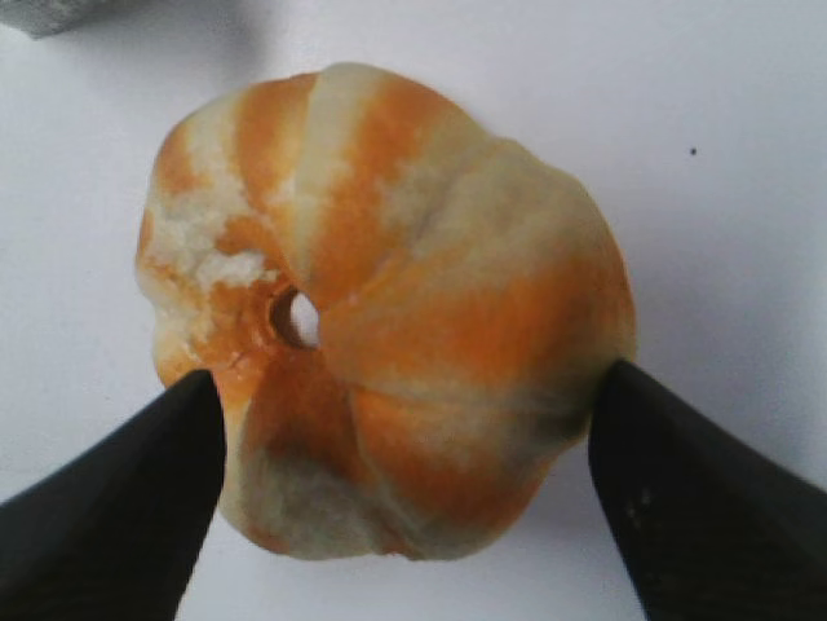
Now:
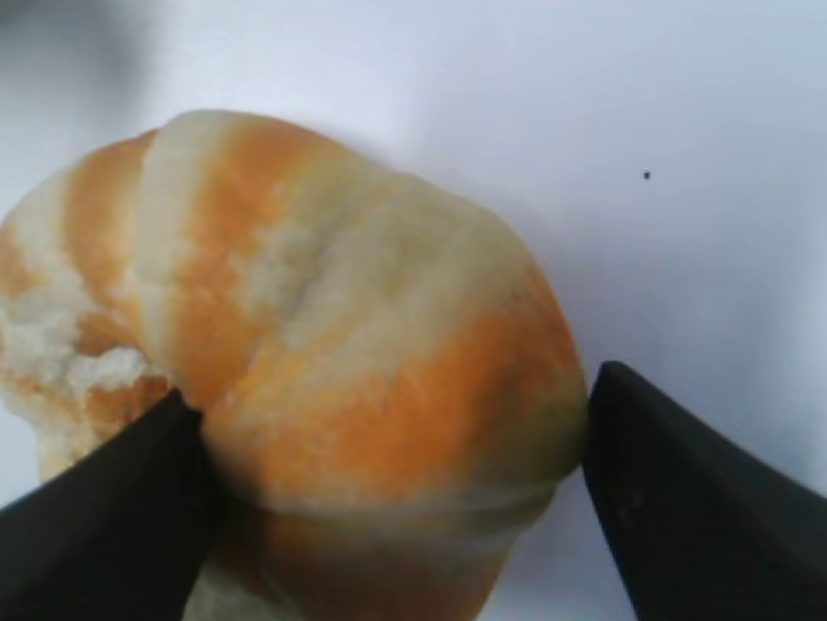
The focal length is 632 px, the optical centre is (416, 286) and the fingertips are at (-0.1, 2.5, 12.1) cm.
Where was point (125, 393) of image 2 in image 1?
[242, 292]
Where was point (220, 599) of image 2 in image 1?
[301, 482]
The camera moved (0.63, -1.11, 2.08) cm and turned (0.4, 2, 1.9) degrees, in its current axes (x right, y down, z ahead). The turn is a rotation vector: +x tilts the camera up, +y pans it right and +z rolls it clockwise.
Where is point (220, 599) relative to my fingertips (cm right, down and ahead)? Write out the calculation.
Match in image 1: (301, 482)
Lens distortion: small
Without the rotation = (301, 482) rotated by (-0.4, -2, -1.9) degrees = (284, 492)
Parallax in y = 492 - 599 = -107 px
Pixels from centre = 492 - 286 = 206 px
Depth = (focal length · move down - pixels from centre · move ahead) / parallax = (632 · (-1.11) - 206 · 2.08) / (-107) = (-701.52 - 428.48) / (-107) = -1130 / (-107) = 10.6 cm
Right of the camera = (x - centre x) · depth / focal length = (220 - 416) · 10.6 / 632 = -3.3 cm
Down from the camera = (y - centre y) · depth / focal length = (599 - 286) · 10.6 / 632 = 5.2 cm
Offset = (right, down, depth) - fingertips = (-3.3, 5.2, 10.6) - (-0.1, 2.5, 12.1) = (-3.2, 2.7, -1.5) cm
Between the fingers? maybe
